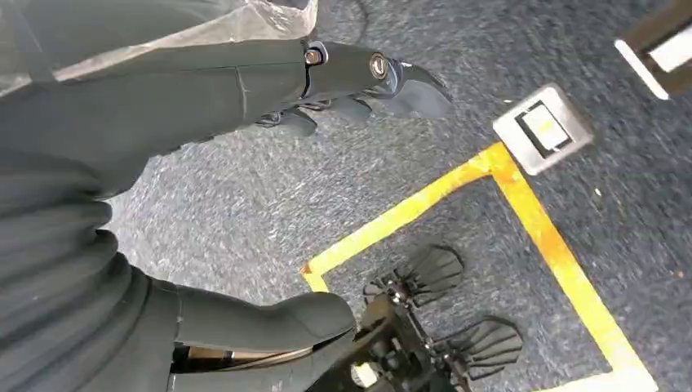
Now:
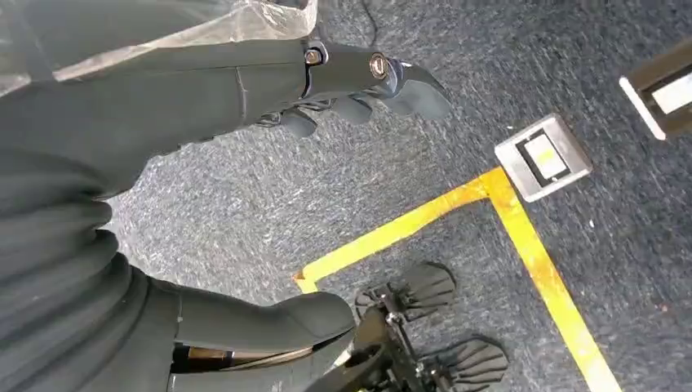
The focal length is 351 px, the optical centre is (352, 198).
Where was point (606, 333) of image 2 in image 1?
[622, 304]
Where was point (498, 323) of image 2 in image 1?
[509, 303]
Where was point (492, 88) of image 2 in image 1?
[486, 63]
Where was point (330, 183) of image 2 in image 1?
[330, 173]
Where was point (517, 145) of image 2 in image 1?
[516, 118]
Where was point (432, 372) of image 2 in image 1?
[446, 357]
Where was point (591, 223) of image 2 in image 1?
[597, 191]
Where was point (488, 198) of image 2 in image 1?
[490, 175]
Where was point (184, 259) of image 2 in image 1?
[192, 262]
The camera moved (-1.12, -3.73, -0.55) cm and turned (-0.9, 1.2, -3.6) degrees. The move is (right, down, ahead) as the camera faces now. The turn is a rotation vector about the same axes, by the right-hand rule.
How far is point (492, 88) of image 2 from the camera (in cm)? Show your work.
Same point in image 1: (486, 63)
Lens distortion: small
With the camera's turn undone = (486, 63) rotated by (0.9, -1.2, 3.6) degrees = (487, 66)
Shift in y = 66 − 88 = -22 px
Pixels from centre = 66 − 198 = -132 px
Depth = (focal length × move down − pixels from centre × move ahead) ÷ shift = (351 × (-3.73) − (-132) × (-0.55)) ÷ (-22) = (-1309.23 − 72.6) ÷ (-22) = -1381.83 ÷ (-22) = 62.8 cm
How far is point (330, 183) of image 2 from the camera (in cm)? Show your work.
Same point in image 1: (330, 173)
Lens distortion: small
With the camera's turn undone = (330, 173) rotated by (0.9, -1.2, 3.6) degrees = (324, 166)
Shift in y = 166 − 183 = -17 px
Pixels from centre = 166 − 198 = -32 px
Depth = (focal length × move down − pixels from centre × move ahead) ÷ shift = (351 × (-3.73) − (-32) × (-0.55)) ÷ (-17) = (-1309.23 − 17.6) ÷ (-17) = -1326.83 ÷ (-17) = 78.0 cm
